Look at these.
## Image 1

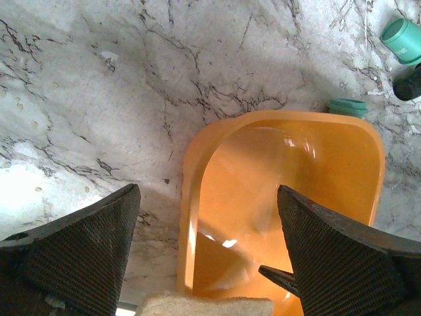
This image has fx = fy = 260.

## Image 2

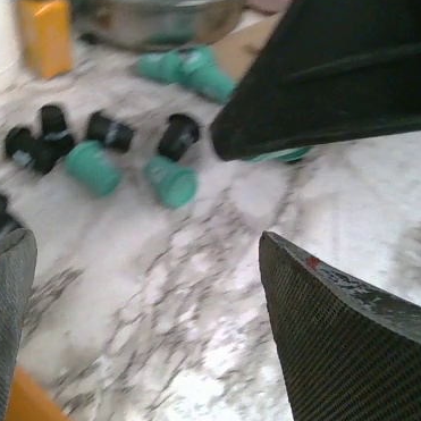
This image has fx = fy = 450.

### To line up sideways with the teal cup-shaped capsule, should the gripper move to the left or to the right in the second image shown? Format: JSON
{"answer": "left"}

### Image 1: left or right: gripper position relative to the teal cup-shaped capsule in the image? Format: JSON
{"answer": "left"}

